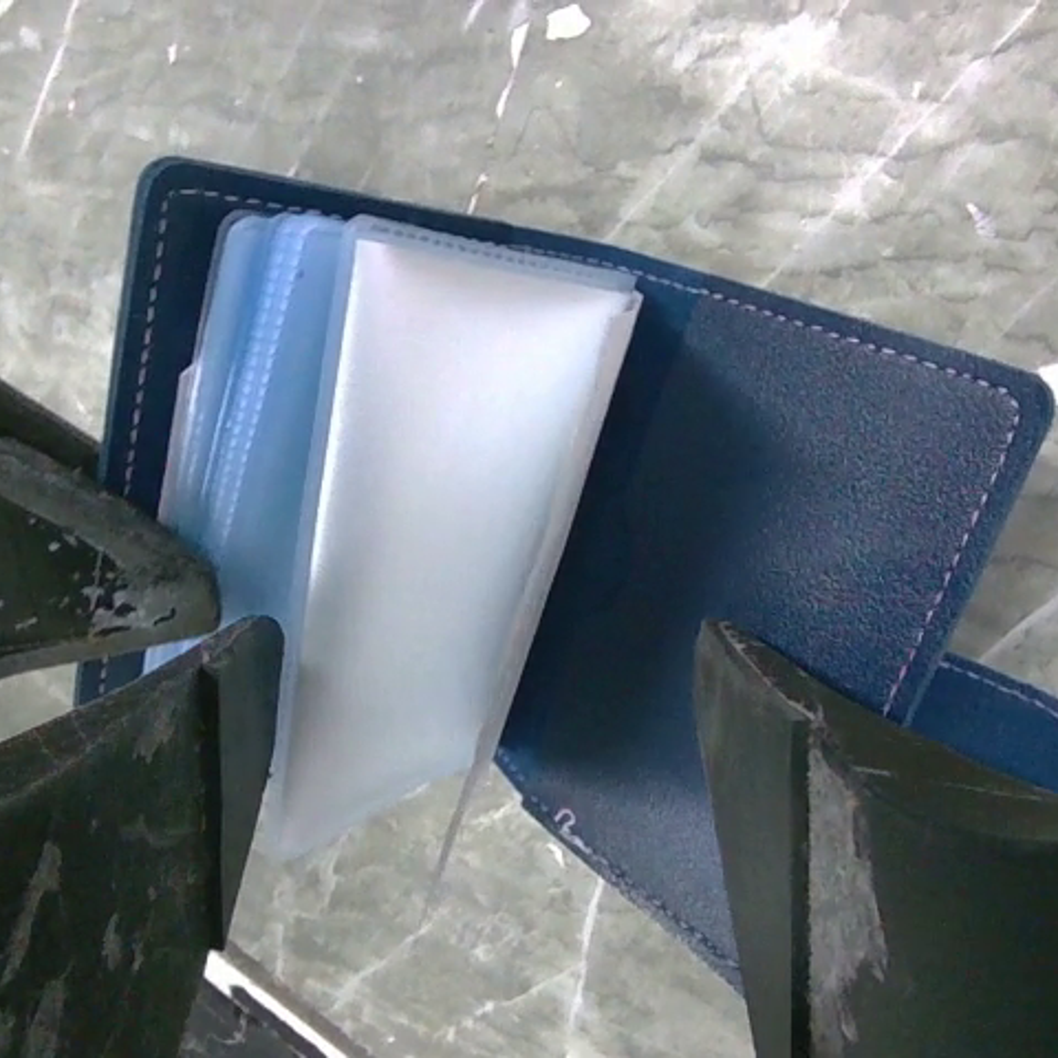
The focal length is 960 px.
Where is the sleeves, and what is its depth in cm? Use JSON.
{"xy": [452, 483], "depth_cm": 13.6}
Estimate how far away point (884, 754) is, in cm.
8.8
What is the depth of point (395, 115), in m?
0.206
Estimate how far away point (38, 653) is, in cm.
13.5
